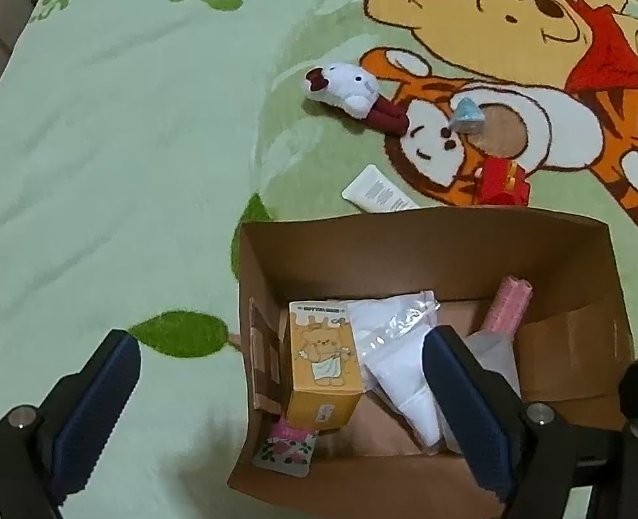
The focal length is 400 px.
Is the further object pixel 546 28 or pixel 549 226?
pixel 546 28

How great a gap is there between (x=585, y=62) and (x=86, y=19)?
718mm

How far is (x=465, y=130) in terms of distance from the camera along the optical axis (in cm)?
39.1

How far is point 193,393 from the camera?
0.327 meters

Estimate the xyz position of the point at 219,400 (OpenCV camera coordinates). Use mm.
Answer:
(-84, 124, 326)

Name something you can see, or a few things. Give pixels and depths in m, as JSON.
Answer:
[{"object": "white plastic bag", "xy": [398, 353], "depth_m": 0.290}, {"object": "red box", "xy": [505, 181], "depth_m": 0.318}, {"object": "brown cardboard box", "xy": [424, 236], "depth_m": 0.232}, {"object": "flowered packet", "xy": [287, 451], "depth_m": 0.235}, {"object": "green cartoon blanket", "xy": [111, 152], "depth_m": 0.383}, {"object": "yellow bear carton", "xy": [323, 366], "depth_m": 0.246}]

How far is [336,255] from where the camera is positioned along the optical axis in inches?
9.72

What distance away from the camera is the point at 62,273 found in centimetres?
35.2

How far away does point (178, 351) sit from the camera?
1.104ft

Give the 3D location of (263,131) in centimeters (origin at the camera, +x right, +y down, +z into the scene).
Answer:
(-5.6, -13.0, 38.9)

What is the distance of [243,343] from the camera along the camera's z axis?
0.190m

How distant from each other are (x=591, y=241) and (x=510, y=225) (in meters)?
0.059

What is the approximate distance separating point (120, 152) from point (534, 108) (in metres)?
0.473

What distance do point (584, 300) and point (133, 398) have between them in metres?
0.371

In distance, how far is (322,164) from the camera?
38.1 centimetres

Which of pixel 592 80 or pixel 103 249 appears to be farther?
pixel 592 80

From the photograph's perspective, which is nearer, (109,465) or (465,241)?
(465,241)

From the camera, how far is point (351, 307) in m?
0.315
